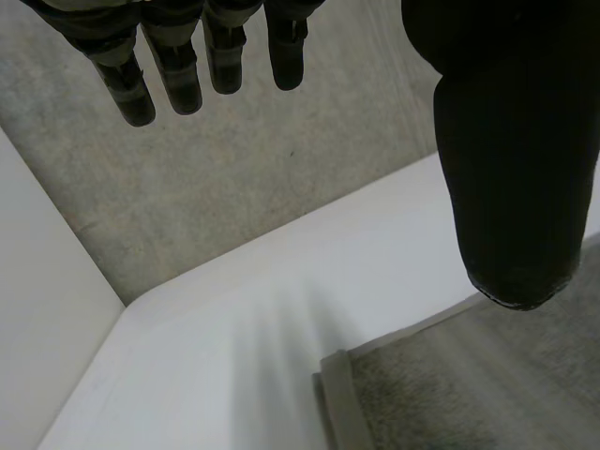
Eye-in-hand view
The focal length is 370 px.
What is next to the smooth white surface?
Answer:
A grey, mottled surface
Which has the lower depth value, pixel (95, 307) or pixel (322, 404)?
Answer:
Pixel (322, 404).
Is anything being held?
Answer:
No, nothing is being held.
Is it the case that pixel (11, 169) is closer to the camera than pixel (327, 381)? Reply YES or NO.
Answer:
NO.
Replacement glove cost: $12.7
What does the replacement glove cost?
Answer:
The replacement glove costs $12.7.
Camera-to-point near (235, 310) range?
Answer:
40.6cm.
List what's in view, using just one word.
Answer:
Fingers
